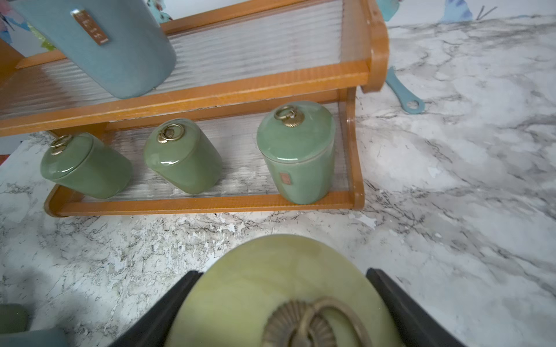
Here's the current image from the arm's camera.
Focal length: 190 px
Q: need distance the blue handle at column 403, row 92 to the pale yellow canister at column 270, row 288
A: 35.4 cm
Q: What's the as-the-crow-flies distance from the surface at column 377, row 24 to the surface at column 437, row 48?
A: 32.3 cm
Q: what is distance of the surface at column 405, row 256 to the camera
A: 21.5 cm
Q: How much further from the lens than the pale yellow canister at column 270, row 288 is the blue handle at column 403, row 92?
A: 24.6 cm
